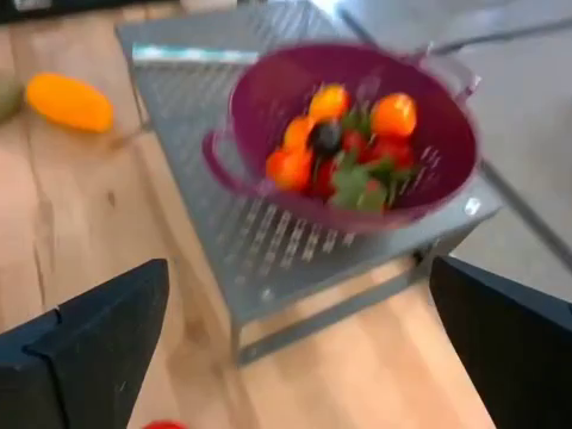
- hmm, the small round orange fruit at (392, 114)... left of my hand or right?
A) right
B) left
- A
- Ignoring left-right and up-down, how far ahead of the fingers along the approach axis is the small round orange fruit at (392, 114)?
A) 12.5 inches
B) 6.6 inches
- B
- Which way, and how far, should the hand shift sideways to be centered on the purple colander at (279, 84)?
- left by 0.2 inches
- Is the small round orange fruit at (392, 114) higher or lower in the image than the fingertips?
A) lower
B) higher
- B
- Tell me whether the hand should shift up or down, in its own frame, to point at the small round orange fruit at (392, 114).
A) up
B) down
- A
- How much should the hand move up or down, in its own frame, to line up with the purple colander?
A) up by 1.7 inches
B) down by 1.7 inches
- A
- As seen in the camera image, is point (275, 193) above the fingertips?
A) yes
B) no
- A
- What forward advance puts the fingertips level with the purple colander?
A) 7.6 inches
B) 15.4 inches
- A
